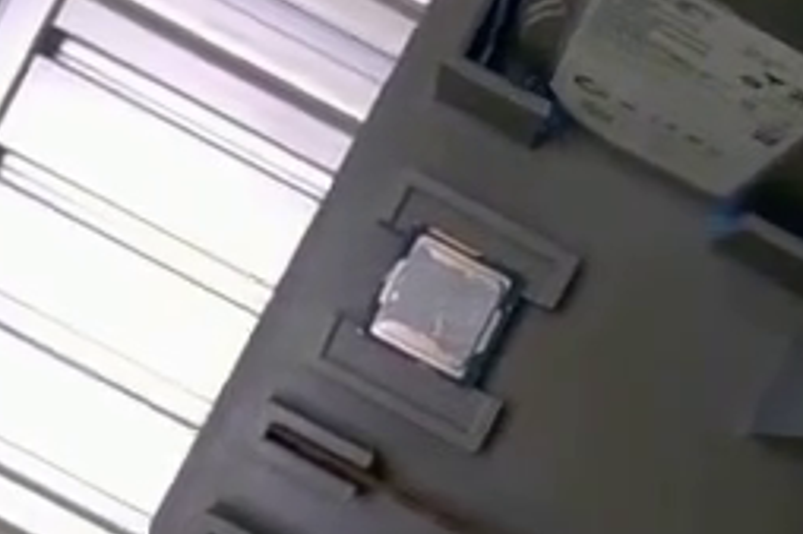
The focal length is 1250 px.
The breadth of the square silver processor is about 0.035 m.
